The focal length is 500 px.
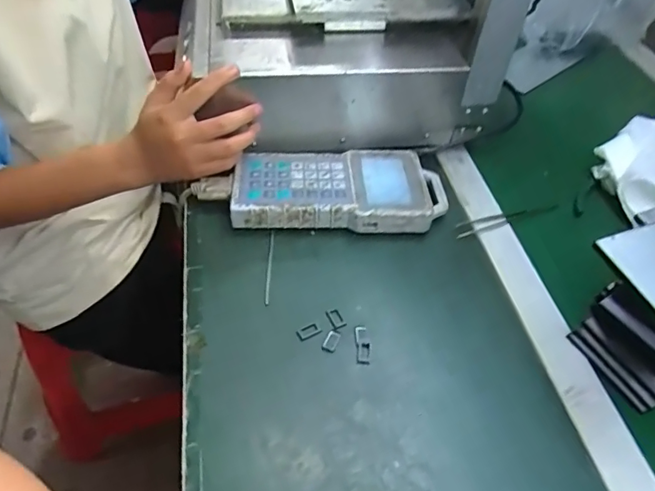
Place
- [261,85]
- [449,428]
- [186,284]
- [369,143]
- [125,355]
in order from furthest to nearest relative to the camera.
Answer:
[125,355] > [369,143] > [261,85] > [186,284] > [449,428]

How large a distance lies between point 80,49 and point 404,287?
43.7 cm

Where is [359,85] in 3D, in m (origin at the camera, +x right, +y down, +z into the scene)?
(0.033, -0.167, 0.525)

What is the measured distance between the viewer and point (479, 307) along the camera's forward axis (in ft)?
1.536

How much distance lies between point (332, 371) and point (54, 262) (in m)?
0.429

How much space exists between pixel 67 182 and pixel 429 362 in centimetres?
41.4

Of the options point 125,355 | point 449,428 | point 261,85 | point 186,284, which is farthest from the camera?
point 125,355

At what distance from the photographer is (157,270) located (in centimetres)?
79.4

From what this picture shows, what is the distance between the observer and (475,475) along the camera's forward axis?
1.214 feet

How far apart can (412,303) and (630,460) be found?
0.670 ft

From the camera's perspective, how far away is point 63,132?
568 millimetres

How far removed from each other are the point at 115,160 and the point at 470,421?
16.66 inches

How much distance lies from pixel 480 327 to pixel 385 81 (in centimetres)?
26.8

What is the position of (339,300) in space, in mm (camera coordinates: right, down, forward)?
(11, 50, 463)

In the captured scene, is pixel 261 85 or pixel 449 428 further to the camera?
pixel 261 85

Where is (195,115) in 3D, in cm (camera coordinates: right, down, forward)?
(-13.3, -13.1, 50.6)

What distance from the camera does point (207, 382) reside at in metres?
0.408

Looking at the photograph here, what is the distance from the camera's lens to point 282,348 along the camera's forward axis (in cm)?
43.0

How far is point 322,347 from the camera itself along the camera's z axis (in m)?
0.432

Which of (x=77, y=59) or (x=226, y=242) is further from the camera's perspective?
(x=77, y=59)

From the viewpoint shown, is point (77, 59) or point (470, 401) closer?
point (470, 401)

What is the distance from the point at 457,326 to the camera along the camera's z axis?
451 millimetres

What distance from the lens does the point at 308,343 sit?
1.430 feet
